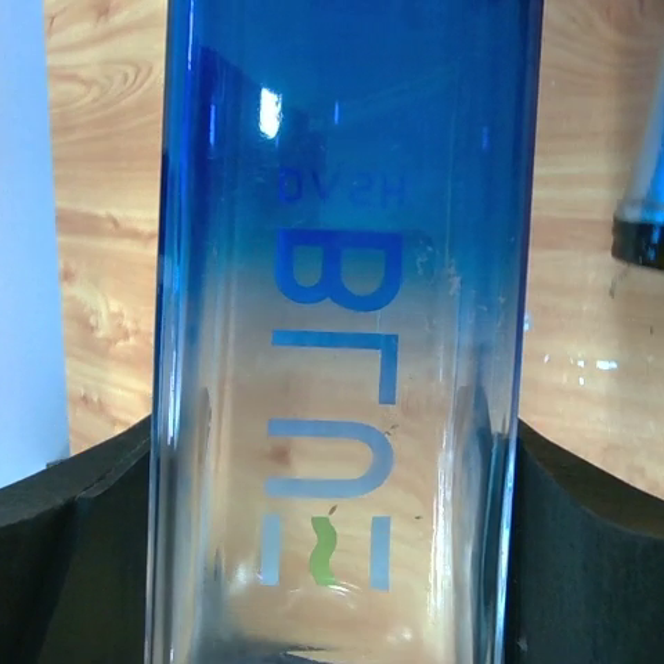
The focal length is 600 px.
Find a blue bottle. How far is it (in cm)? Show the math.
Position in the image: (349, 104)
Edge pixels: (158, 324), (520, 338)
Apparent span = sqrt((520 - 158)**2 + (338 - 324)**2) = 362 px
True span ~ 5.7 cm
Depth = focal length * true span / apparent span = 600 * 5.7 / 362 = 9.4 cm
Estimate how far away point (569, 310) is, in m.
0.259
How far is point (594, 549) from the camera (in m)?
0.068
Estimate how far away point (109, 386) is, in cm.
53.8
